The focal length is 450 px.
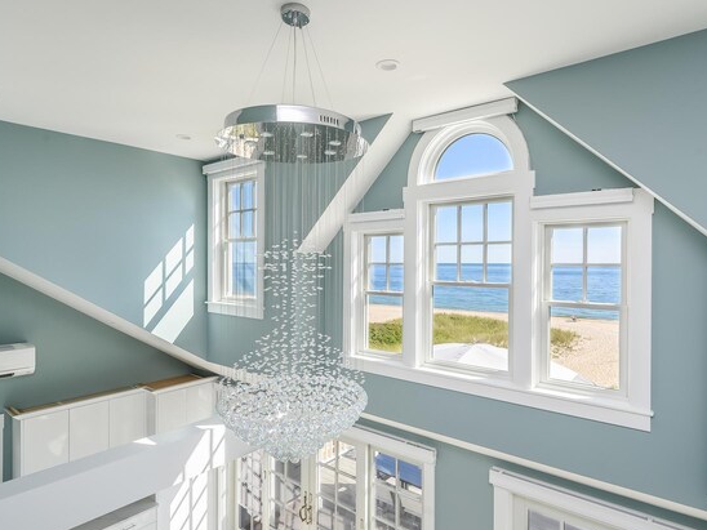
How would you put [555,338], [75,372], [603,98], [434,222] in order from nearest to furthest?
[603,98] < [555,338] < [434,222] < [75,372]

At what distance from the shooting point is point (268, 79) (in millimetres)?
2842

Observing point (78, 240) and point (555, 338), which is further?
point (78, 240)

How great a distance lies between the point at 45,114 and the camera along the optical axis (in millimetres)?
3618

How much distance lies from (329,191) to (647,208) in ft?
7.58

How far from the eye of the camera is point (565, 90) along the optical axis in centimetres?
262

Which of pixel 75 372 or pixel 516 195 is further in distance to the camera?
pixel 75 372

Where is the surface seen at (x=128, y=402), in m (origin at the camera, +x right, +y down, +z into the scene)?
(-2.53, 1.55, 5.09)

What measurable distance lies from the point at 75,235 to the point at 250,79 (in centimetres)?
254

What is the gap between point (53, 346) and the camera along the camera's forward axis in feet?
15.8

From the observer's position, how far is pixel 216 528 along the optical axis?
5.58 m

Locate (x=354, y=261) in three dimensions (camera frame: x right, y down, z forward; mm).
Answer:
(7, -34, 3985)

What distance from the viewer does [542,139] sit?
2.97m

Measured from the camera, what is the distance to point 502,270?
3.27 meters

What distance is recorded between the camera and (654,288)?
254 centimetres

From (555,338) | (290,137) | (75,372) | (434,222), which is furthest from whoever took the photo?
(75,372)

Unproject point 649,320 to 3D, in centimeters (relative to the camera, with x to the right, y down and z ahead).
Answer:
(172, 32, 255)

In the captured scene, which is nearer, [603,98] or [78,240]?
[603,98]

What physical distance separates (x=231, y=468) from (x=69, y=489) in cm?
276

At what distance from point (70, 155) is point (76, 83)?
1.44 meters

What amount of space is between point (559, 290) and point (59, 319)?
4.93 meters

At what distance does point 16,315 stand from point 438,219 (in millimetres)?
4264

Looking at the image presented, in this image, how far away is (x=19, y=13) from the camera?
215cm
